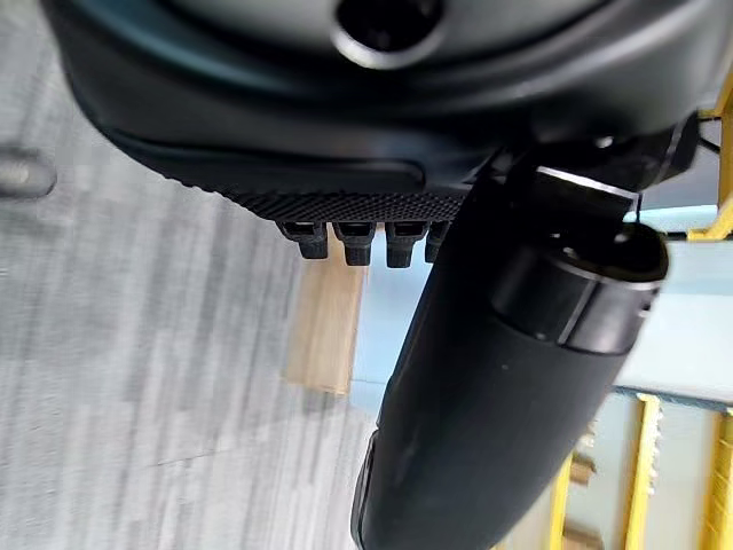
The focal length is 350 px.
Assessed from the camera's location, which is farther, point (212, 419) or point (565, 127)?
point (212, 419)

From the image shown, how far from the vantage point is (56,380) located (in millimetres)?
527

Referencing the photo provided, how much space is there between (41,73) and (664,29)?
2.372 feet

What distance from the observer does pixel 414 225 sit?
13.4 cm

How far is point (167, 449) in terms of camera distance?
26.70 inches

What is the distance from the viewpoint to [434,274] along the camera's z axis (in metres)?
0.06

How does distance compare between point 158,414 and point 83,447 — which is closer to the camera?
point 83,447

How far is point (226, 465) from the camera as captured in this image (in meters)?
0.79

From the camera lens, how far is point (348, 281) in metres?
0.84

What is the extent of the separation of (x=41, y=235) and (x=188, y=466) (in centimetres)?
50.4

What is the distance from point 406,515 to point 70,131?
0.70 meters

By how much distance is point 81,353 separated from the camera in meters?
0.55

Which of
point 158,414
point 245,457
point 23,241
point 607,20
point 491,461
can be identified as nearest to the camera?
point 607,20

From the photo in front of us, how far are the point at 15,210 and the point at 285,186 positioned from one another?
0.64 m

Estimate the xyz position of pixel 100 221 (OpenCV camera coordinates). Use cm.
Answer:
(-45.5, -11.2, 55.1)

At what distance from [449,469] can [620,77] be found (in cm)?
6.3

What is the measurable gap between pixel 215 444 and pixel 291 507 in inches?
14.25

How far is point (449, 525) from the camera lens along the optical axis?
0.223 feet

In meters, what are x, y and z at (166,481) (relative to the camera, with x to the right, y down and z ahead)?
(-0.430, 0.373, 0.683)

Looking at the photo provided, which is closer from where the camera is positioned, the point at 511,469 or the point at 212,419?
the point at 511,469

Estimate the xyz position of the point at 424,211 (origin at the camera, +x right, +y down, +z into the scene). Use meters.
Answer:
(0.010, -0.020, 0.084)

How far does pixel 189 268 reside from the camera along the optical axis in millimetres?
676

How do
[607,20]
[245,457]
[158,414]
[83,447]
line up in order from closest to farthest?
[607,20] → [83,447] → [158,414] → [245,457]
